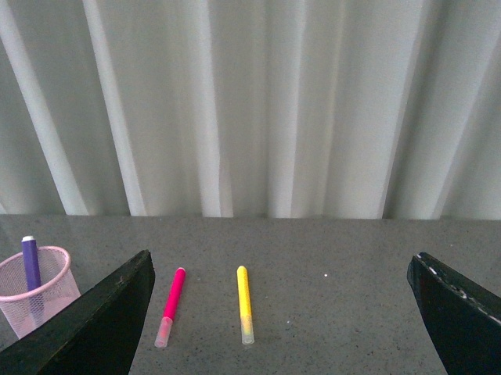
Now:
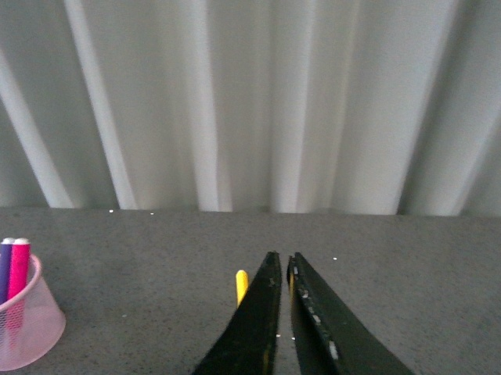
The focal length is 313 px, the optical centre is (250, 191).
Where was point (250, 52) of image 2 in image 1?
[248, 76]
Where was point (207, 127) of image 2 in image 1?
[211, 141]
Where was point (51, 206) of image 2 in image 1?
[68, 213]
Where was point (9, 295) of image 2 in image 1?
[42, 282]
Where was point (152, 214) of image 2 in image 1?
[160, 220]
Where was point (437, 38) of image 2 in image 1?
[407, 64]
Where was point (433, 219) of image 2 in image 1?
[415, 222]
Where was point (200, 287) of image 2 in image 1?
[205, 281]
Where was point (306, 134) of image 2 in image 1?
[298, 146]
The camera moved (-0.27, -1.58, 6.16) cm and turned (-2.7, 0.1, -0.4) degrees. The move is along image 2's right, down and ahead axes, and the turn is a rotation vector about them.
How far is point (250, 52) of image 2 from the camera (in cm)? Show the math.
In image 1: (248, 76)
Lens distortion: small
Corrected for the turn = (248, 76) rotated by (2.7, -0.1, 0.4) degrees = (248, 59)
Disparity in y = 59 - 52 = 7 px, too small to triangulate
Depth by eye ≈ 46.7 cm
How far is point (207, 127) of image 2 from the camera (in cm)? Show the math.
In image 1: (211, 141)
Lens distortion: small
Corrected for the turn = (211, 141) rotated by (2.7, -0.1, 0.4) degrees = (211, 125)
Disparity in x = 211 - 207 = 4 px, too small to triangulate
Depth by eye ≈ 50.6 cm
